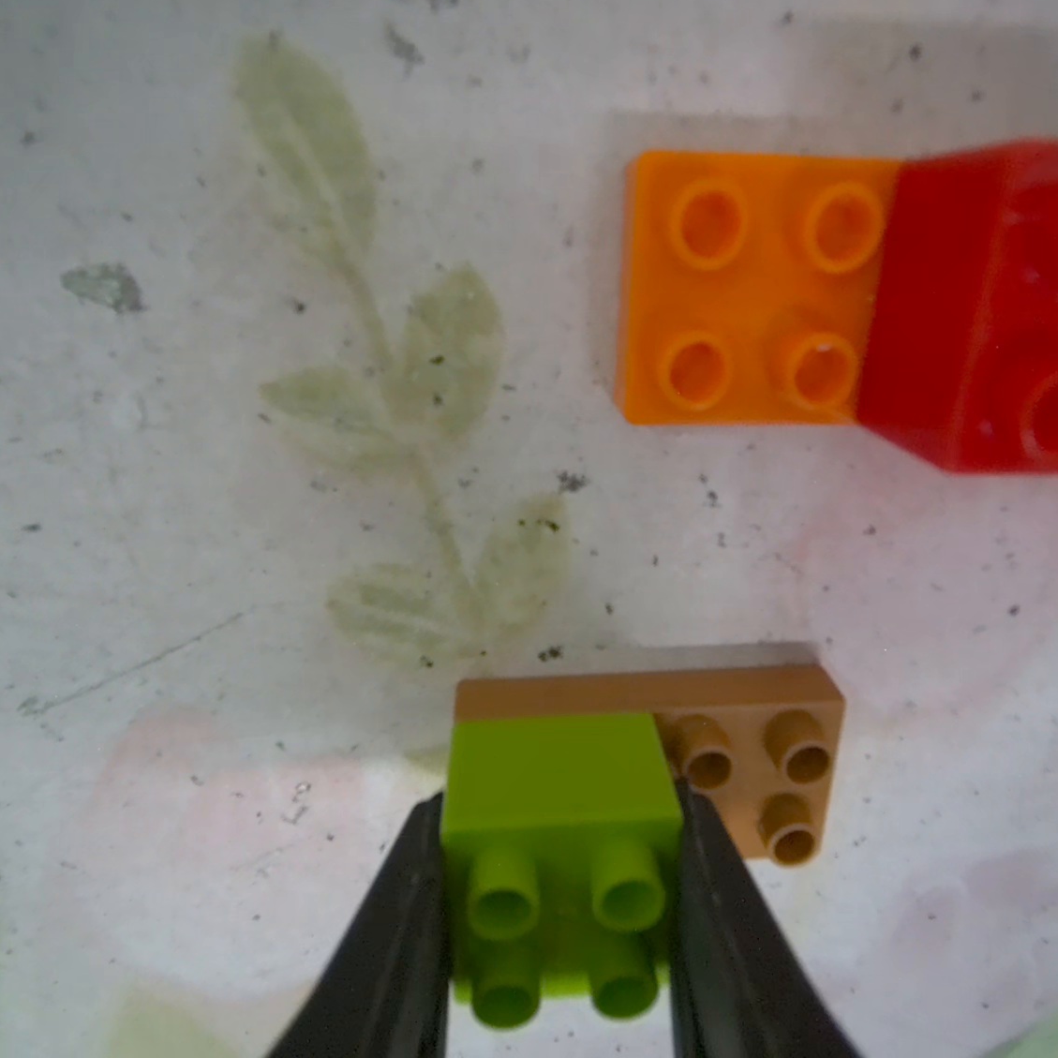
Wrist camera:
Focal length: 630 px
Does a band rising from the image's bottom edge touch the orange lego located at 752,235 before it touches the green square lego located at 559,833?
no
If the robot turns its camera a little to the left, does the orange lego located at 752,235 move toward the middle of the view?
no
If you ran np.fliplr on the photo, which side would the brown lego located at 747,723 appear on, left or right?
left
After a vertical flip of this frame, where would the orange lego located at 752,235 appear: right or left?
right
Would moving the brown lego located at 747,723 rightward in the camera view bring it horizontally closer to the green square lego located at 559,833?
no
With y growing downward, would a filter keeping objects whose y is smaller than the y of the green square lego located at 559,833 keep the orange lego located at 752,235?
yes
